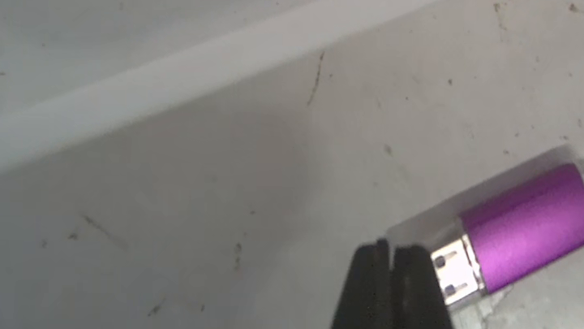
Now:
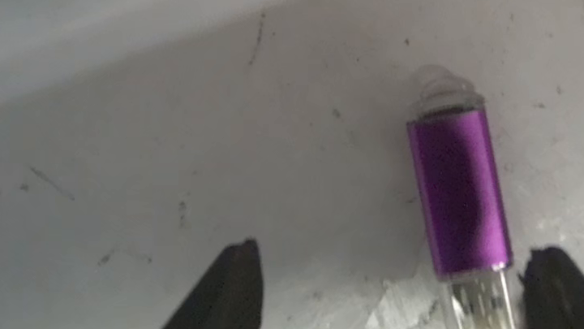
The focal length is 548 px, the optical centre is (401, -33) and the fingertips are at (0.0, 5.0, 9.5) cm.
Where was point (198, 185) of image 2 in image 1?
[254, 226]
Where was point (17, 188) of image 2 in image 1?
[65, 237]
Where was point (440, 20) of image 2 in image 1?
[477, 62]
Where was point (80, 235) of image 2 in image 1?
[132, 282]
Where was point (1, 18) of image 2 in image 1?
[70, 59]
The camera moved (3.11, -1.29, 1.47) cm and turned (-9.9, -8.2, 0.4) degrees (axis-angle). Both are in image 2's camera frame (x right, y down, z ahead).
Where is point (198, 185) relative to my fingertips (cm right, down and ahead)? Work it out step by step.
Match in image 1: (254, 226)
Lens distortion: small
Corrected for the turn = (254, 226) rotated by (9.9, 8.2, -0.4) degrees = (343, 113)
Parallax in x = 343 − 198 = 145 px
Pixels from centre = 343 − 401 = -58 px
Depth = (focal length × move right − pixels from centre × move ahead) ÷ parallax = (548 × 3.11 − (-58) × 1.47) ÷ 145 = (1704.28 − (-85.26)) ÷ 145 = 1789.54 ÷ 145 = 12.3 cm
Right of the camera ≈ -4.6 cm
Down from the camera ≈ 4.6 cm
From the fingertips = (right, down, depth) − fingertips = (-4.6, 4.6, 12.3) − (0.0, 5.0, 9.5) = (-4.6, -0.4, 2.8) cm
If I closed now, would that point be between the fingertips? no
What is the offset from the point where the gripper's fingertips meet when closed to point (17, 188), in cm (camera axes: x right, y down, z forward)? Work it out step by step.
Match in image 1: (65, 237)
Lens distortion: small
Corrected for the turn = (65, 237) rotated by (9.9, 8.2, -0.4) degrees = (183, 115)
Parallax in x = 183 − 17 = 166 px
Pixels from centre = 183 − 401 = -218 px
Depth = (focal length × move right − pixels from centre × move ahead) ÷ parallax = (548 × 3.11 − (-218) × 1.47) ÷ 166 = (1704.28 − (-320.46)) ÷ 166 = 2024.74 ÷ 166 = 12.2 cm
Right of the camera ≈ -8.6 cm
Down from the camera ≈ 4.6 cm
From the fingertips = (right, down, depth) − fingertips = (-8.6, 4.6, 12.2) − (0.0, 5.0, 9.5) = (-8.6, -0.4, 2.7) cm
If I closed now, would that point be between the fingertips? no
